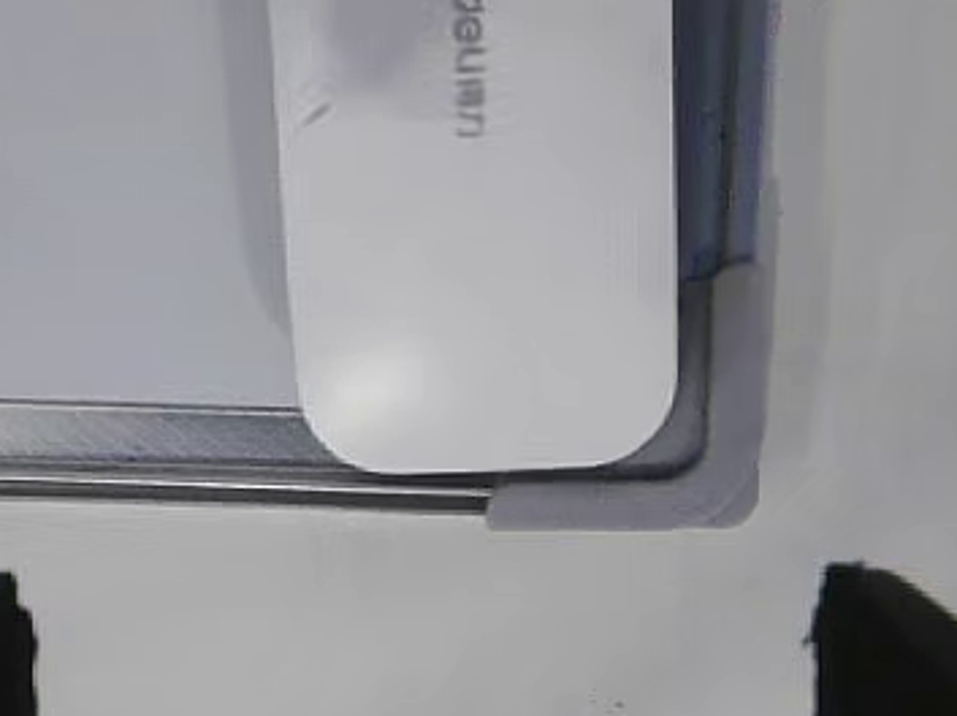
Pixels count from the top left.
1. What translation, sideways and vertical only, points the jaws at the white rounded plastic eraser @ x=475, y=101?
1: right by 1.3 centimetres / up by 2.0 centimetres
2: right by 1.3 centimetres / down by 2.0 centimetres
1
2. fingertips to the white rounded plastic eraser @ x=475, y=101, forward component along the gripper's axis only?
1: 6.4 centimetres
2: 1.5 centimetres
3: 13.3 centimetres
4: 3.1 centimetres
3
